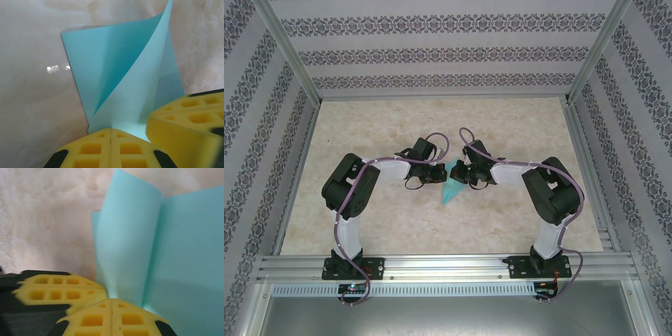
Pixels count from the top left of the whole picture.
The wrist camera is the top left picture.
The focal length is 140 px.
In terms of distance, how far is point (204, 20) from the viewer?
0.152 m

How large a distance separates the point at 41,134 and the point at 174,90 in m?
0.119

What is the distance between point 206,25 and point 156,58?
0.095 meters

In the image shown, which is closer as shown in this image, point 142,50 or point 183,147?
point 183,147

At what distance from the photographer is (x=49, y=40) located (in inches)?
2.70

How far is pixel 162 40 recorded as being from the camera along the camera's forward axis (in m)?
0.115

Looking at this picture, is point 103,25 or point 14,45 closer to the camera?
point 14,45

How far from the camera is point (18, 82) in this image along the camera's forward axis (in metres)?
0.064

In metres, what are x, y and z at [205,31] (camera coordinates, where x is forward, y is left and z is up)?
(0.155, -0.109, 0.061)

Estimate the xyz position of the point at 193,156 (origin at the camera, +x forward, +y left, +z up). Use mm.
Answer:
(60, -37, -31)

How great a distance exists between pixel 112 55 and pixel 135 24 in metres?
0.030

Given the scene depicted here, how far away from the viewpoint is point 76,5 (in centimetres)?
7.4

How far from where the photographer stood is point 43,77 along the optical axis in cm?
6.9

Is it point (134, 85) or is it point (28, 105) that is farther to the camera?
point (134, 85)

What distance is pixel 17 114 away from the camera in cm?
6.5

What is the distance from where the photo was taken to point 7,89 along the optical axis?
62 millimetres

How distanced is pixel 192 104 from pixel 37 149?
9.4 centimetres
